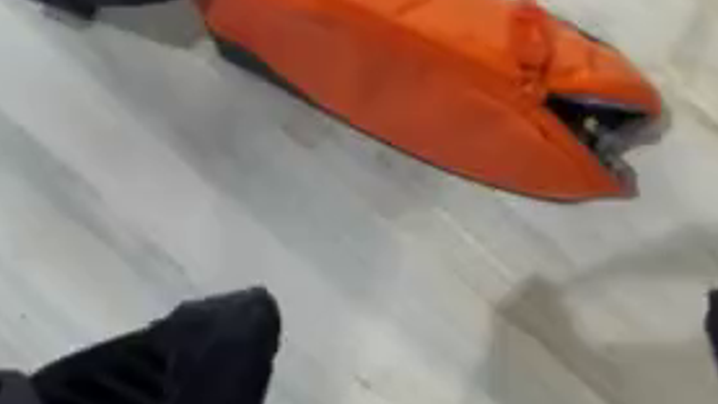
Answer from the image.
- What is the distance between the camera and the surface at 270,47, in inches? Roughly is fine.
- 18 in or so.
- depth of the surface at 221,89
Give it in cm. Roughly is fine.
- 52 cm, roughly.
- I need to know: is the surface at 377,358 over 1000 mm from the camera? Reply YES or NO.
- NO
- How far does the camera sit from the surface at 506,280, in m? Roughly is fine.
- It's 0.48 m away.
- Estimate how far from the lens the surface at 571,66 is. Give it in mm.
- It's roughly 390 mm from the lens.
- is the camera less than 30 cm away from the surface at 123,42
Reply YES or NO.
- NO
